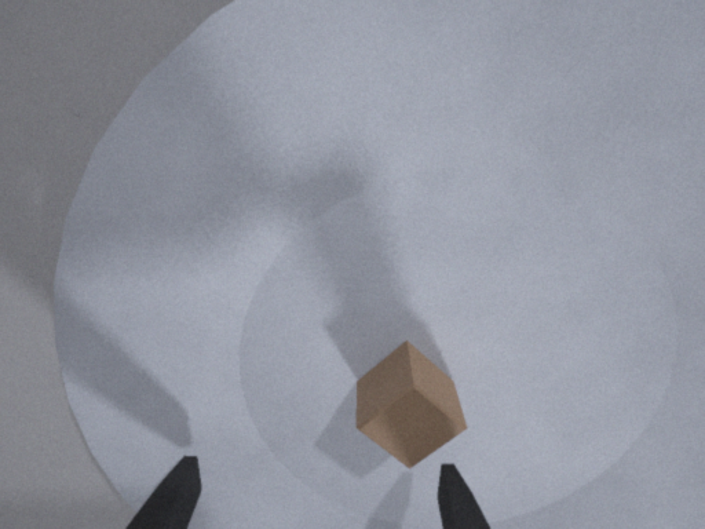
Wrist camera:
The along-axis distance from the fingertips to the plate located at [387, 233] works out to 14 mm.
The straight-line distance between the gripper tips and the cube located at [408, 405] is 45 mm.
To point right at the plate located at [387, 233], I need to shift 21 mm right and 79 mm up.
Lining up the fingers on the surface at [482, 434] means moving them 57 mm right and 4 mm up.
